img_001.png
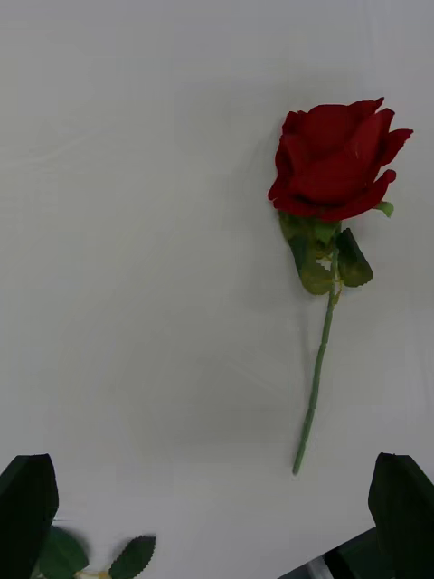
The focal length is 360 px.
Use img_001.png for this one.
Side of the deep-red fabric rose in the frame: right.
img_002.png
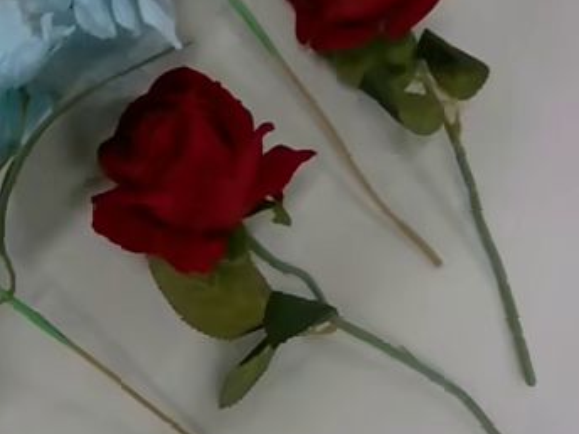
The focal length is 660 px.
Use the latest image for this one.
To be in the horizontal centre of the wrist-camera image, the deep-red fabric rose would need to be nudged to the right.
